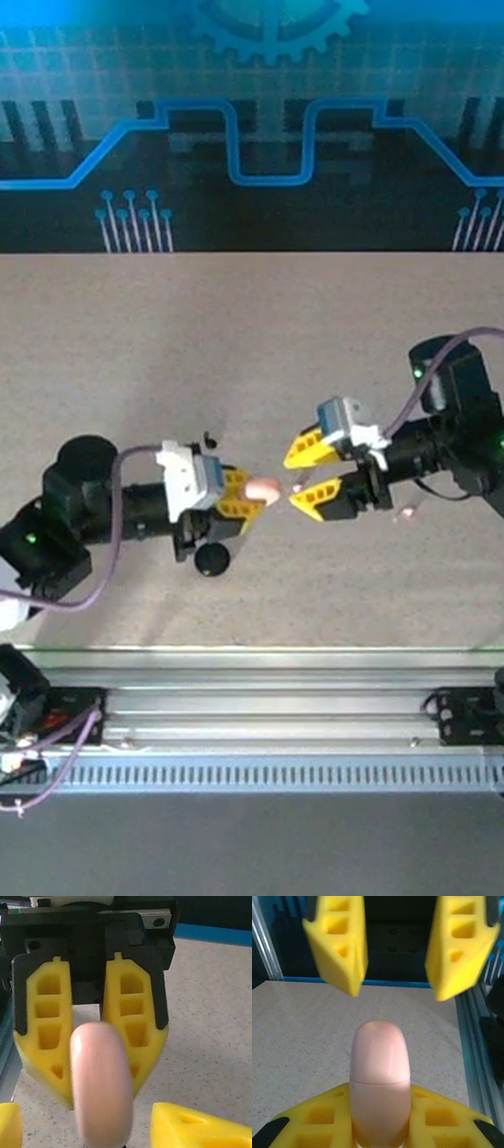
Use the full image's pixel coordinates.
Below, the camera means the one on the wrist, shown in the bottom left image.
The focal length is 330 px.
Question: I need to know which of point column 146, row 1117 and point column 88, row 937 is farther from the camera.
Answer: point column 146, row 1117

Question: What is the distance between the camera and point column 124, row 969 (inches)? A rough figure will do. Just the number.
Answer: 6

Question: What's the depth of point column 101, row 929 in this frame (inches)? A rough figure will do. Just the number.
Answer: 6

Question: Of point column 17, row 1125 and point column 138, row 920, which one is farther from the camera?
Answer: point column 138, row 920

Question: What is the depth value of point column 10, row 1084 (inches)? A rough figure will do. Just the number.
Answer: 16

